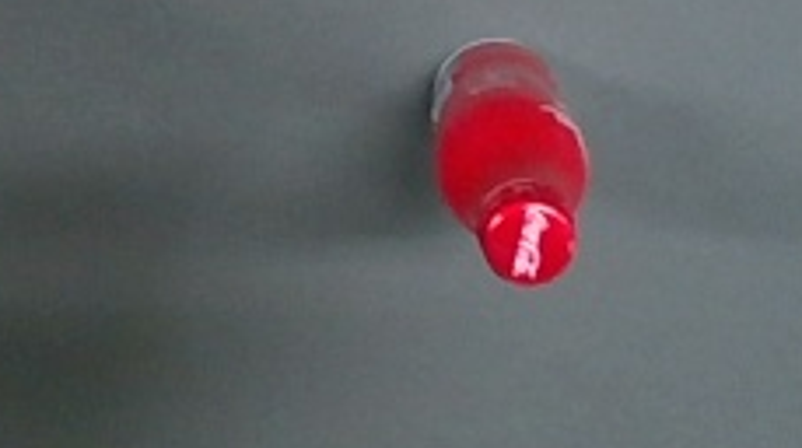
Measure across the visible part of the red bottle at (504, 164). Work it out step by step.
True size: about 4.9 cm
Endpoints: (439, 164), (586, 164)
Size in pixels = 586 - 439 = 147 px
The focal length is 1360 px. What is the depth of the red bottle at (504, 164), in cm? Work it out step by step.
Distance = focal length * true size / size in pixels = 1360 * 4.9 / 147 = 45.3 cm
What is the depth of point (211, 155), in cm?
59.1
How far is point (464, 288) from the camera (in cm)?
59.7
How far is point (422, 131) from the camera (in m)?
0.583
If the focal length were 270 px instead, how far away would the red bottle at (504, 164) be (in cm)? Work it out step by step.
Distance = focal length * true size / size in pixels = 270 * 4.9 / 147 = 9.0 cm
